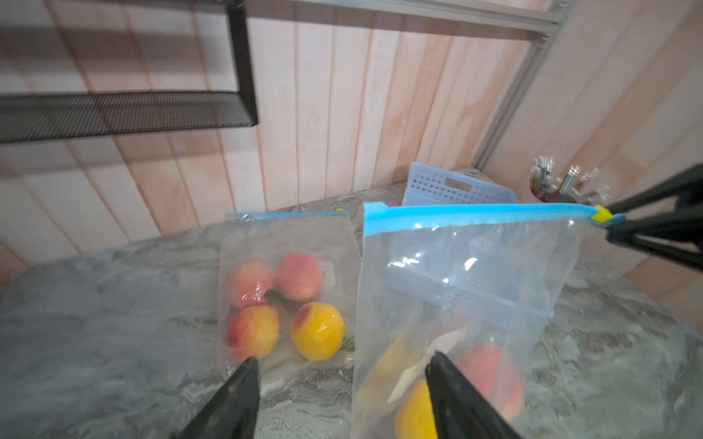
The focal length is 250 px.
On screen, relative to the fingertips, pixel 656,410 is lower.
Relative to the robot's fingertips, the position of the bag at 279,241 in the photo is higher.
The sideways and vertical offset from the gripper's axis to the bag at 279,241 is 13 cm left and 17 cm down.
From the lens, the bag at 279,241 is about 50 cm away.
